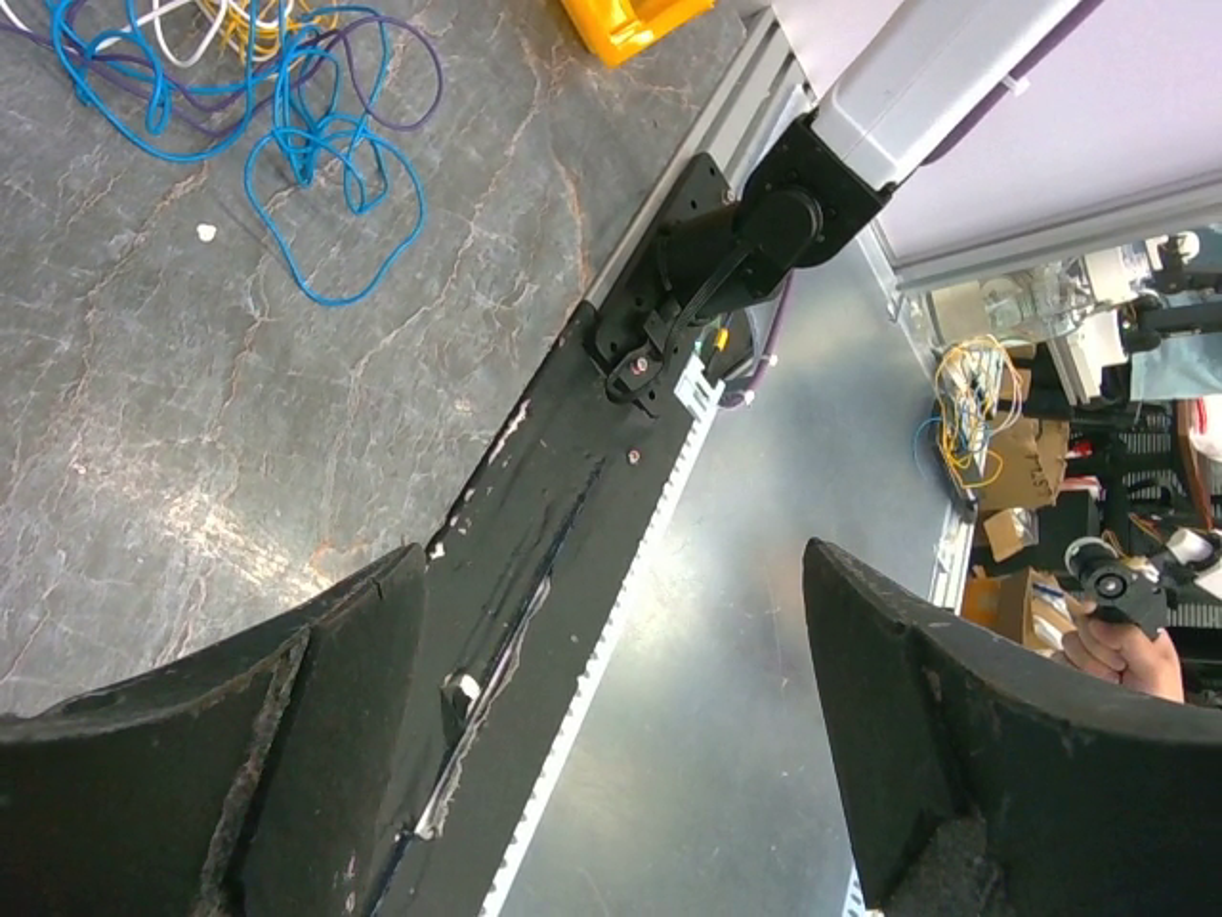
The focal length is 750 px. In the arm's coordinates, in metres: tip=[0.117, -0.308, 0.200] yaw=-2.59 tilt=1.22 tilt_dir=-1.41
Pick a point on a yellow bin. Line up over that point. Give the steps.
Yellow bin: at (613, 33)
Going straight down, the gripper lands at: (247, 579)
Offset right in the picture ≈ 0.155 m
Offset up in the picture ≈ 0.304 m
Picture right, in the arm's axes = (cos(yaw), sin(yaw)) = (cos(-2.59), sin(-2.59)) = (-0.852, -0.524)
Picture up, in the arm's axes = (-sin(yaw), cos(yaw)) = (0.524, -0.852)
Move = offset right · picture right + offset up · picture up = 0.155 · (-0.852, -0.524) + 0.304 · (0.524, -0.852) = (0.027, -0.340) m
Goal = tip + move = (0.117, -0.308) + (0.027, -0.340) = (0.144, -0.648) m
Distance to move = √(0.027² + (-0.340)²) = 0.341 m
Lined up already (within 0.02 m)? 0.341 ≥ 0.02, so no
